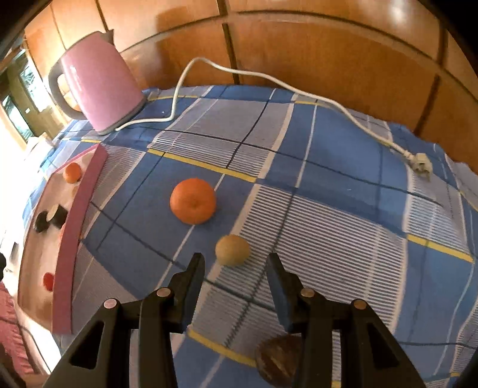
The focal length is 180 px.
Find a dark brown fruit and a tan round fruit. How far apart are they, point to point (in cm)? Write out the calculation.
Dark brown fruit: at (279, 358), depth ≈ 8.7 cm
Tan round fruit: at (232, 250), depth ≈ 13.5 cm
Offset across the image ≈ 7.3 cm
Depth offset = 13.5 - 8.7 = 4.8 cm
Total distance = √(offset across the image² + depth offset²) = √(7.3² + 4.8²) = 8.7 cm
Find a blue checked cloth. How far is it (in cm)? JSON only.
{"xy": [328, 224], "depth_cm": 15.3}
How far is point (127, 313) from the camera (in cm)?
6.5
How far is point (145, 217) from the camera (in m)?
0.182
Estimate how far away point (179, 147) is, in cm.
23.1
